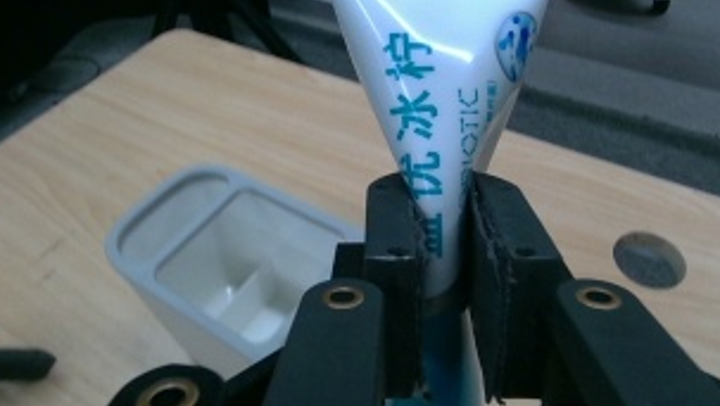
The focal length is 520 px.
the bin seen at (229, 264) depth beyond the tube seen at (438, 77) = 23 cm
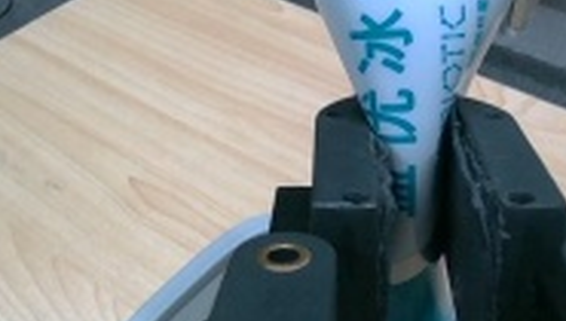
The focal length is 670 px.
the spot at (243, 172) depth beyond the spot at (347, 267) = 28 cm
